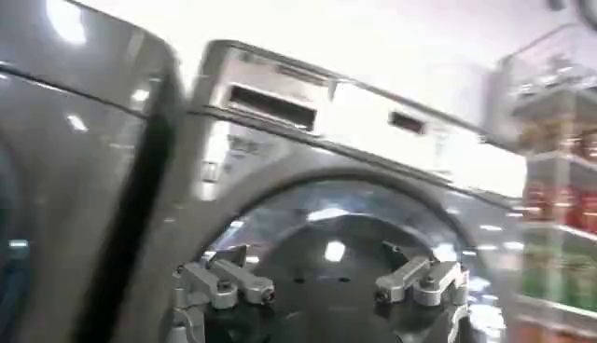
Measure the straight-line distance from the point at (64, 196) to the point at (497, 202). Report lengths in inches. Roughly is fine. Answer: The estimated distance from the point at (497, 202) to the point at (64, 196) is 29 inches.
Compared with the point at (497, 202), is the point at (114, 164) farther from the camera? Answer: No
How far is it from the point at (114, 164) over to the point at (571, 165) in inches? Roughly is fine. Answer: Straight-line distance, the point at (114, 164) to the point at (571, 165): 73 inches.
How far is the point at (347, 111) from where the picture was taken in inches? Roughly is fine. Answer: The z-distance from the camera to the point at (347, 111) is 21 inches.
